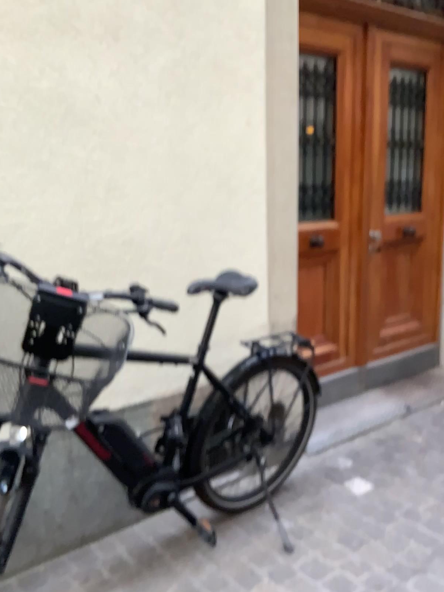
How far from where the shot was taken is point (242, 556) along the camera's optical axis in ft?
7.15

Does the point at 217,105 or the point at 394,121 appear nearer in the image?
the point at 217,105

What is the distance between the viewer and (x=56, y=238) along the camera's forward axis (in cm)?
209

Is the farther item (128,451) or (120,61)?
(120,61)

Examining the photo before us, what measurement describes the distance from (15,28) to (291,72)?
1200 mm

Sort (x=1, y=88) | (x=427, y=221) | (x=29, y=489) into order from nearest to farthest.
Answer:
(x=29, y=489)
(x=1, y=88)
(x=427, y=221)

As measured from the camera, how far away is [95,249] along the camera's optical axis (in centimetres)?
218

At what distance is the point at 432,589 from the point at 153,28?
219 centimetres

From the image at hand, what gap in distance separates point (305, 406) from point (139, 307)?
0.98m

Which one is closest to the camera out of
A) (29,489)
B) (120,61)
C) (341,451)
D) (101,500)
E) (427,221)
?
(29,489)

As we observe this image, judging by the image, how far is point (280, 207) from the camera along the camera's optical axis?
2717 mm

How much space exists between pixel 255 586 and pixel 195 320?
1.02 metres

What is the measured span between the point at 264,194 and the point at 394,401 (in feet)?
5.41

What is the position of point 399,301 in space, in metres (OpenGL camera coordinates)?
(1.16, -0.04, -3.89)

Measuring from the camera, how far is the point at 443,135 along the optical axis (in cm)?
382

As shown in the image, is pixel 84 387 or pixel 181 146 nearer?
pixel 84 387

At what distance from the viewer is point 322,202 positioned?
331 centimetres

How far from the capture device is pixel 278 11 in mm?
2545

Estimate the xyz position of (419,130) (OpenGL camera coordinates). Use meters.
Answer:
(1.24, 1.04, -3.74)

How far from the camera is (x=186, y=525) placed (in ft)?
7.74

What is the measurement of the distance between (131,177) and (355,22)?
178 centimetres

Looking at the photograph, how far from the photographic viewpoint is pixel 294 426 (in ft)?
9.02

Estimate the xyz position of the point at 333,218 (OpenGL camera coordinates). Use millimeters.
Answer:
(630, 437, -3377)
